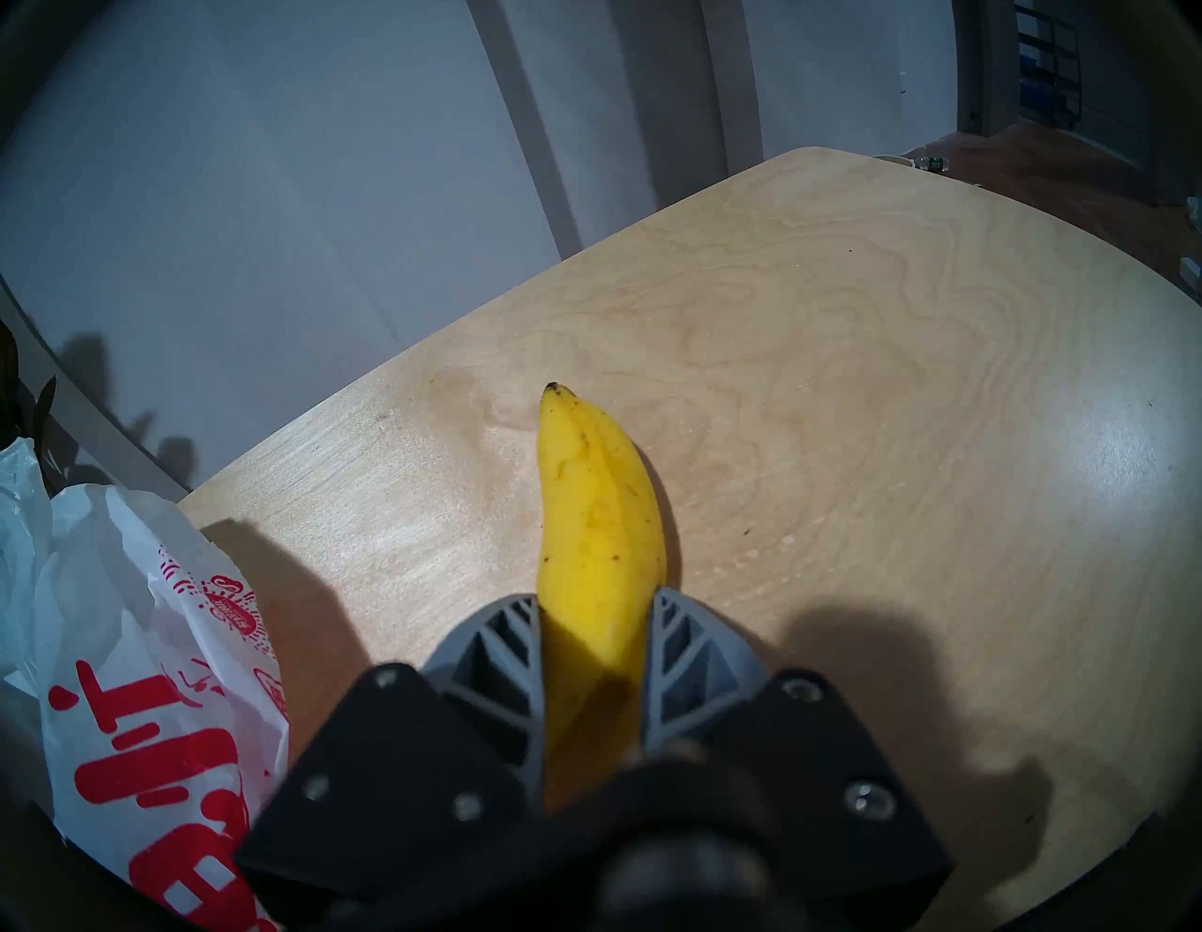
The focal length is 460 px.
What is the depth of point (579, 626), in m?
0.105
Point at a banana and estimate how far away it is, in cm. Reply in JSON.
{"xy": [603, 561], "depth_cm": 11.0}
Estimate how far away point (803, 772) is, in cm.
5.8
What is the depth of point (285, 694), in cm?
14.7
